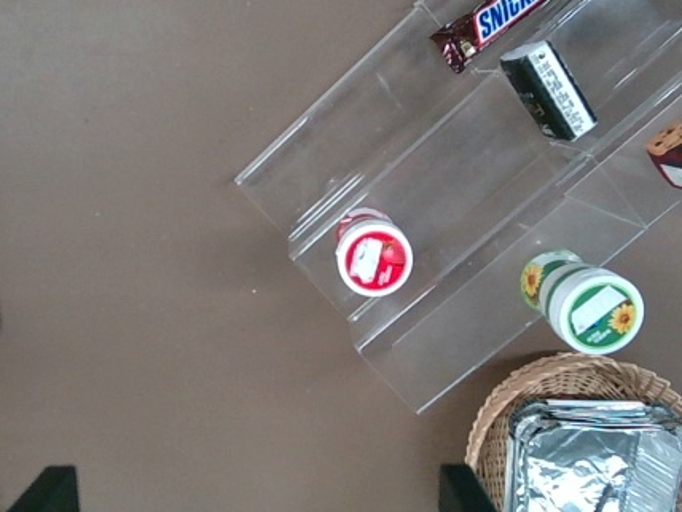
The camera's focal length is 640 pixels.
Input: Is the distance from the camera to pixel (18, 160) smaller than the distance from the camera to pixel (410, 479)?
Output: yes
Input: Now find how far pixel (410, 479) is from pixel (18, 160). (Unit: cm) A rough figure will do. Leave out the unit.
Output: 52
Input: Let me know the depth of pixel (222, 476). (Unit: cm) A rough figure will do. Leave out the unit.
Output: 68
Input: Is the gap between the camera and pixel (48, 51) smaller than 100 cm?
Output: yes
